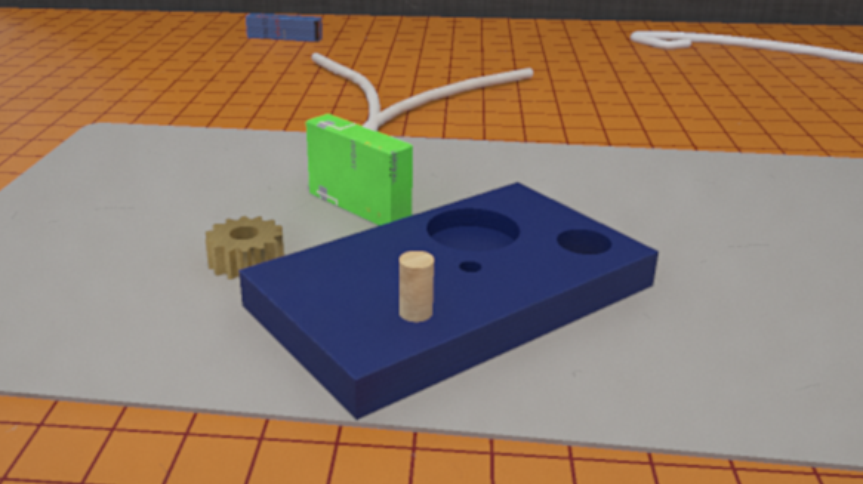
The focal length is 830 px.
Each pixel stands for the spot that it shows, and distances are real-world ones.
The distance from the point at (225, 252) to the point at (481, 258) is 10.6 cm.
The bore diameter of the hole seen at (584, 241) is 2.3 cm.
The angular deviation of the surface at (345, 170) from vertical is 0°.
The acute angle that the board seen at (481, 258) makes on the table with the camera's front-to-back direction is 52°.
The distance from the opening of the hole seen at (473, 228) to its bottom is 0.9 cm.
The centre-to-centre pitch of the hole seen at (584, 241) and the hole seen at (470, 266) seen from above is 5.3 cm.
